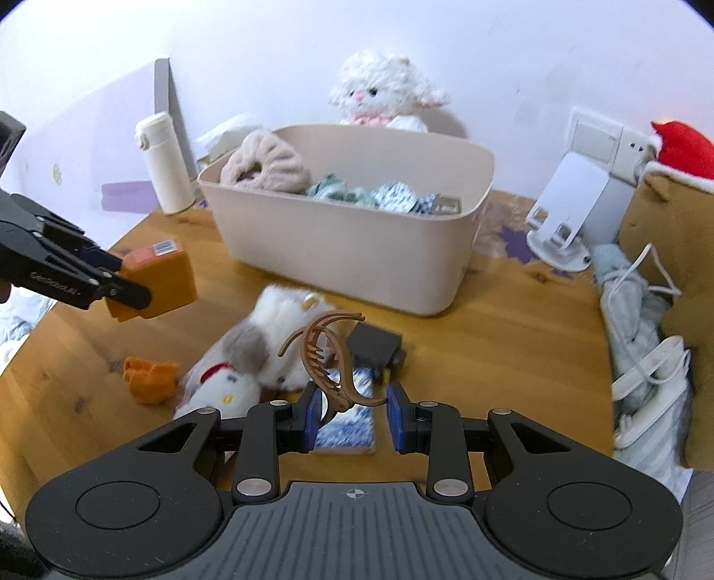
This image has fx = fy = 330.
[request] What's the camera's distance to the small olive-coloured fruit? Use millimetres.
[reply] no small olive-coloured fruit in view
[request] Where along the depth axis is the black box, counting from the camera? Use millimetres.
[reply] 247
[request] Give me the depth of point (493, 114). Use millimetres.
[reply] 406
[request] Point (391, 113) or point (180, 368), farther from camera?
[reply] point (391, 113)
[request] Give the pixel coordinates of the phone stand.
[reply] (567, 219)
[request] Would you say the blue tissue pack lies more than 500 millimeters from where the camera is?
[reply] no
